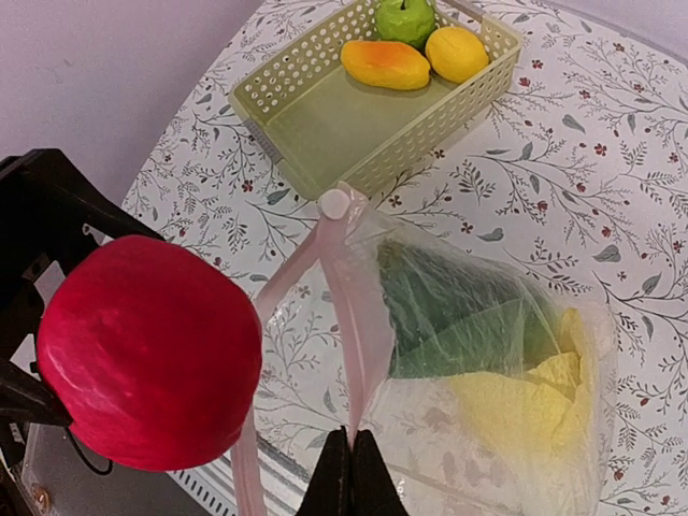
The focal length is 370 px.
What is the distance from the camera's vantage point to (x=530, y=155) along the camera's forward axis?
1.195ft

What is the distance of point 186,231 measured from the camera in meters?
0.474

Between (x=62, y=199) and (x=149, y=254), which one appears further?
(x=62, y=199)

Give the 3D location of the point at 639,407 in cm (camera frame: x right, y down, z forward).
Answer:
(29.8, 15.4, 26.7)

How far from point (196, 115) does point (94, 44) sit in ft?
0.704

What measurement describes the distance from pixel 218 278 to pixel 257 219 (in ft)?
1.152

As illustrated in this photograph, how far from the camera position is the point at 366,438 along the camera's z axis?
0.278 feet

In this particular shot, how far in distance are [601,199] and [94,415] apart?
0.440m

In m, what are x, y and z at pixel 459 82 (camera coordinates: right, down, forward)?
(0.136, -0.208, 0.392)

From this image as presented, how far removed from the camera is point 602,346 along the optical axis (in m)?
0.292

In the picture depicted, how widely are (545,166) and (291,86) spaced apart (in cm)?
33.3

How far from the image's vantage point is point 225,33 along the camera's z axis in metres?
0.598

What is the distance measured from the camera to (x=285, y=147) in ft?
1.491

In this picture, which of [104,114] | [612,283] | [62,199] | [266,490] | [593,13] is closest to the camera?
[62,199]

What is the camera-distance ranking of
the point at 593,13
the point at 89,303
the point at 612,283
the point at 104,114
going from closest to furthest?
the point at 89,303, the point at 612,283, the point at 593,13, the point at 104,114

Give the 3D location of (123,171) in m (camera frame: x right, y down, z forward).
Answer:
(-0.398, -0.151, 0.561)

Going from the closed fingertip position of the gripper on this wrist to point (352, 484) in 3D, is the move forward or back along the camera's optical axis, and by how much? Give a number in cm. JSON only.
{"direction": "back", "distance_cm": 2.3}

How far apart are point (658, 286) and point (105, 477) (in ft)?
2.585

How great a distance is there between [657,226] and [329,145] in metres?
0.400

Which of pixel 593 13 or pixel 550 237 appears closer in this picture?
pixel 550 237

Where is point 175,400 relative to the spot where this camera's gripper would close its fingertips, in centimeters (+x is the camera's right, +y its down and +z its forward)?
(-4.3, -1.7, -1.5)

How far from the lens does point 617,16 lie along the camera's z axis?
1.172 feet

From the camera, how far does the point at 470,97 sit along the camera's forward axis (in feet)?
1.144

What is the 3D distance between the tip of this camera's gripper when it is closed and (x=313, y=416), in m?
0.297

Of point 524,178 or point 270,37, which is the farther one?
point 270,37

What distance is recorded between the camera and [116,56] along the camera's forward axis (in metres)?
0.449

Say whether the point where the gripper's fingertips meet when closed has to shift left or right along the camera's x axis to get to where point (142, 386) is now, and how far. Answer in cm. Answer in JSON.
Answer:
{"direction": "left", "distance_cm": 5.0}
